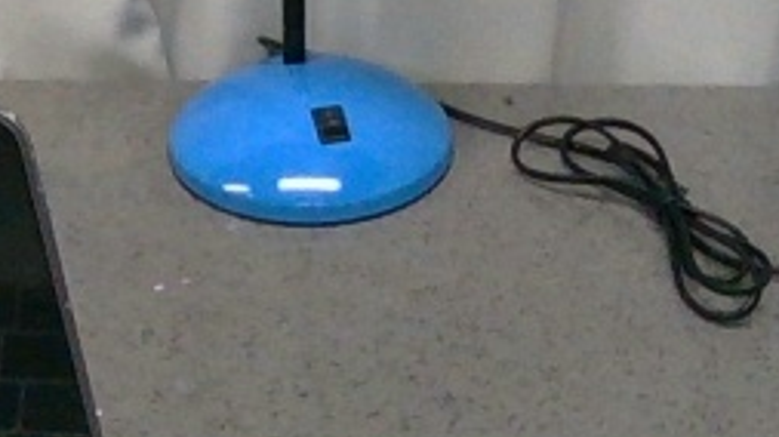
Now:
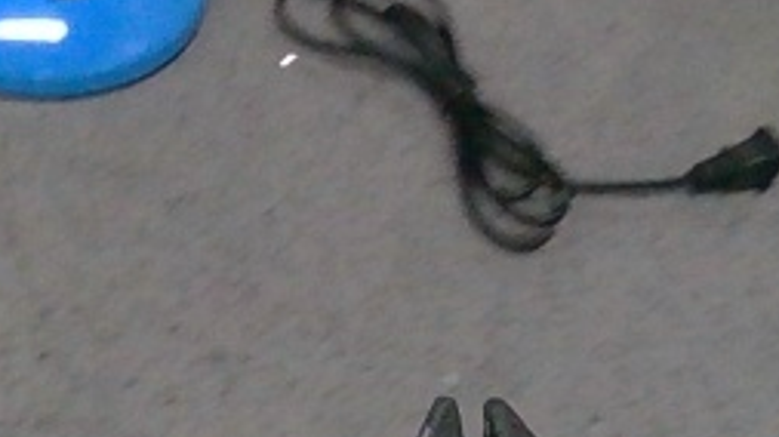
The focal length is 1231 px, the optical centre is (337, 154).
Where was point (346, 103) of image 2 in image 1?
[572, 221]
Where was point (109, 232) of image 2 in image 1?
[363, 313]
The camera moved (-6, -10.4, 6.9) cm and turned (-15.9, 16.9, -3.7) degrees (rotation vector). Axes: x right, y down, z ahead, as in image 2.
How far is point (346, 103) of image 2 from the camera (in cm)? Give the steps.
Match in image 1: (572, 221)
Lens distortion: small
Corrected for the turn = (572, 221) rotated by (15.9, -16.9, 3.7) degrees = (211, -123)
Parallax in y = -123 - 103 = -226 px
Pixels from centre = -123 - 154 = -277 px
Depth = (focal length × move down - pixels from centre × move ahead) / parallax = (1231 × (-10.4) - (-277) × 6.9) / (-226) = (-12802.4 - (-1911.3)) / (-226) = -10891.1 / (-226) = 48.2 cm
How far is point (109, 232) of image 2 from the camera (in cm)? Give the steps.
Match in image 1: (363, 313)
Lens distortion: small
Corrected for the turn = (363, 313) rotated by (15.9, -16.9, 3.7) degrees = (-11, -45)
Parallax in y = -45 - 232 = -277 px
Pixels from centre = -45 - 154 = -199 px
Depth = (focal length × move down - pixels from centre × move ahead) / parallax = (1231 × (-10.4) - (-199) × 6.9) / (-277) = (-12802.4 - (-1373.1)) / (-277) = -11429.3 / (-277) = 41.3 cm
